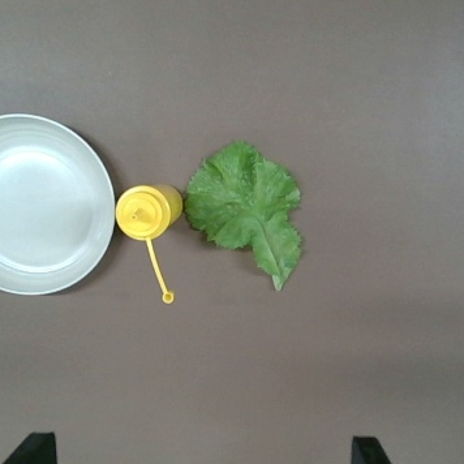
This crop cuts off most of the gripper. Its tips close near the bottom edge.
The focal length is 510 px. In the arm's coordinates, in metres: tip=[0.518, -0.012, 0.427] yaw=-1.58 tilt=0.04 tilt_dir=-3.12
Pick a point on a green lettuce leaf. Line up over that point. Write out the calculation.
Green lettuce leaf: pixel (248, 205)
Going straight down, the gripper lands at: (228, 258)
Gap right in the image ≈ 0.023 m
Gap up in the image ≈ 0.061 m
Image right, in the arm's axes = (cos(yaw), sin(yaw)) = (cos(-1.58), sin(-1.58)) = (-0.009, -1.000)
Image up, in the arm's axes = (-sin(yaw), cos(yaw)) = (1.000, -0.009)
Move = gap right * image right + gap up * image up = 0.023 * (-0.009, -1.000) + 0.061 * (1.000, -0.009) = (0.061, -0.024) m
Target = tip + move = (0.518, -0.012) + (0.061, -0.024) = (0.579, -0.036) m
Length of the move = sqrt(0.061^2 + (-0.024)^2) = 0.066 m
Lined up before moving (within 0.02 m)? 0.066 >= 0.02, so no
